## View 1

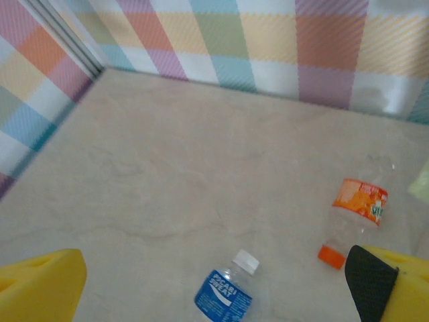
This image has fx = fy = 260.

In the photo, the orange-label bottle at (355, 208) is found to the right of the gripper.
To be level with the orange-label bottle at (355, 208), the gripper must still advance 0.195m.
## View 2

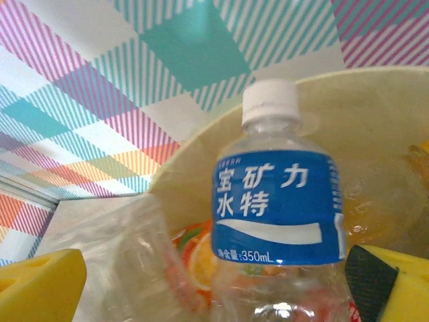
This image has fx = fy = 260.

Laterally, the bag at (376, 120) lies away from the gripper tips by 0.112m right.
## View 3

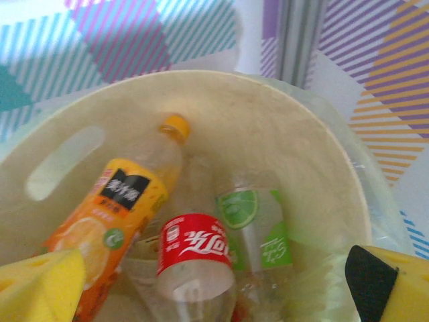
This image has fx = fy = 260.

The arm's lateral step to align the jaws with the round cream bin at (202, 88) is 0.011m left.
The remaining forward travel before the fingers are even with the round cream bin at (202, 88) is 0.191m.
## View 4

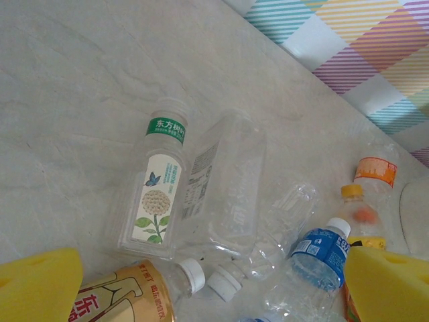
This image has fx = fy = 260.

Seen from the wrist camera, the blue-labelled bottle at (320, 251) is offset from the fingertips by 0.128m right.
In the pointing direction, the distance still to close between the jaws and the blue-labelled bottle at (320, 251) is 0.161m.
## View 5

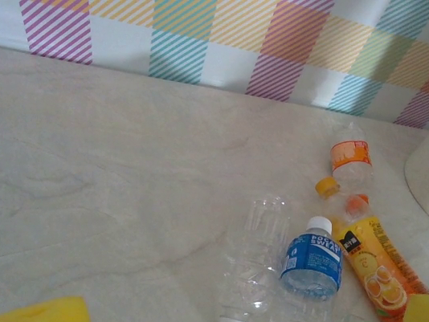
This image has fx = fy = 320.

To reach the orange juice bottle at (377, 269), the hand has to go right.
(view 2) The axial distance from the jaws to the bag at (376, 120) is 0.107m.
